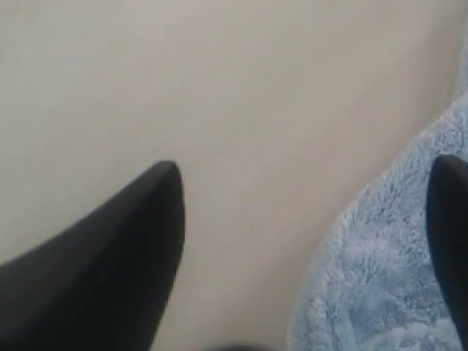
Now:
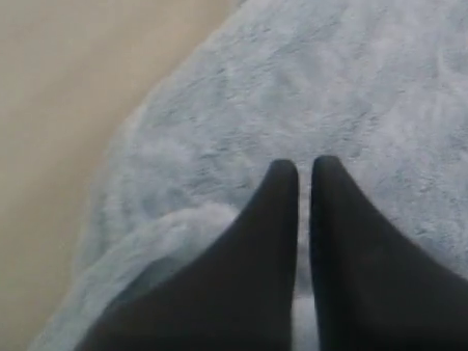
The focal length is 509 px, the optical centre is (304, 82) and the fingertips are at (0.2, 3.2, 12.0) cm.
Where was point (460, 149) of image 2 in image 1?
out of view
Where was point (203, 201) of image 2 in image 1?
[424, 317]
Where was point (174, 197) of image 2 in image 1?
[388, 309]
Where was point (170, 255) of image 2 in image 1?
out of view
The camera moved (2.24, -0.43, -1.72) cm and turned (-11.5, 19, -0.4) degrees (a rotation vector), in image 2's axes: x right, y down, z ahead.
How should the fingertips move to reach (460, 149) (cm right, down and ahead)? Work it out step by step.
Same point in image 1: out of view, so can't triangulate
Depth by eye ~ 23.8 cm
Right of the camera = (x - centre x) * depth / focal length = (460 - 304) * 23.8 / 509 = 7.3 cm
Down from the camera = (y - centre y) * depth / focal length = (149 - 82) * 23.8 / 509 = 3.1 cm
From the fingertips = (right, down, depth) - fingertips = (7.3, 3.1, 23.8) - (0.2, 3.2, 12.0) = (7.1, -0.1, 11.8) cm
Would the fingertips close on that exact spot? no
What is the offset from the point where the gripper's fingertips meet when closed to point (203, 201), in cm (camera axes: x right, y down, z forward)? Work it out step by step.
Same point in image 1: (424, 317)
Lens distortion: small
Without the rotation = (424, 317) rotated by (11.5, -19, 0.4) degrees = (249, 198)
Disparity in x = 249 - 203 = 46 px
Pixels from centre = 249 - 304 = -55 px
Depth = (focal length * move right - pixels from centre * move ahead) / disparity = (509 * 2.24 - (-55) * (-1.72)) / 46 = (1140.16 - 94.6) / 46 = 1045.56 / 46 = 22.7 cm
Right of the camera = (x - centre x) * depth / focal length = (203 - 304) * 22.7 / 509 = -4.5 cm
Down from the camera = (y - centre y) * depth / focal length = (201 - 82) * 22.7 / 509 = 5.3 cm
From the fingertips = (right, down, depth) - fingertips = (-4.5, 5.3, 22.7) - (0.2, 3.2, 12.0) = (-4.7, 2.1, 10.7) cm
Would the fingertips close on that exact spot? no
